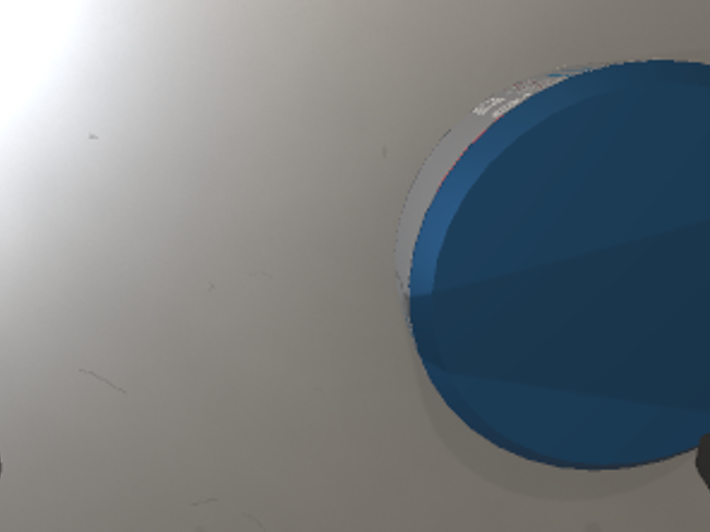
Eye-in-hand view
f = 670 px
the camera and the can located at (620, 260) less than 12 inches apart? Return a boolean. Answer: true
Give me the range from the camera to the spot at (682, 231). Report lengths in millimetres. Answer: I'd say 133 millimetres.
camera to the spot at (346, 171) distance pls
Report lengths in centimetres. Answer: Estimated at 16.2 centimetres.
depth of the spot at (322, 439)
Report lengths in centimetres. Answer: 18.0 centimetres from the camera.
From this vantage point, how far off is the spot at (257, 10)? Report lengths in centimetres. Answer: 15.2 centimetres from the camera.
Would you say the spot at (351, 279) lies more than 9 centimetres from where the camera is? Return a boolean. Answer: true
